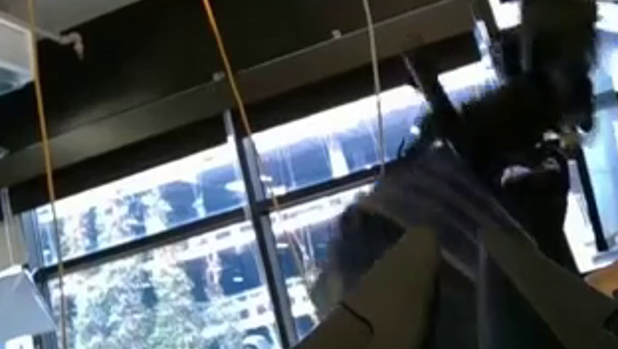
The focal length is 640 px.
3D dist pixel (367, 18) to pixel (345, 76) = 0.31 metres.
spatial distance pixel (395, 119) to pixel (167, 26) = 1.35 metres.
measured depth of pixel (345, 76) = 3.30 metres.
range to pixel (452, 54) = 3.05 metres.
depth to pixel (367, 18) = 3.20 metres.
sensor-to-pixel (282, 189) distance = 3.44 metres.
pixel (167, 26) depth value = 3.56 metres.
